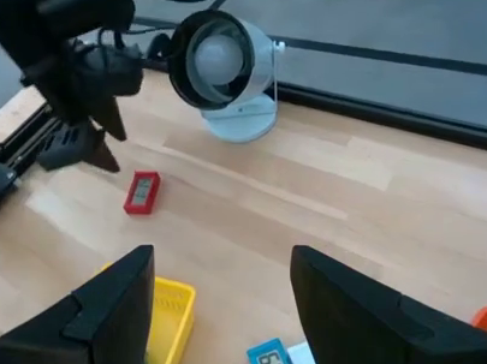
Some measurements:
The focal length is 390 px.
**How far ahead along the tool axis is the yellow tray at x=167, y=325 from the TCP? (Unit: centimetres) Just the number.**
25.4

**Estimate the sideways and vertical offset of the yellow tray at x=167, y=325 from the gripper's line of sight. (Unit: centimetres) Just the number. Use signs: + is right and down.**
-3.9, +22.6

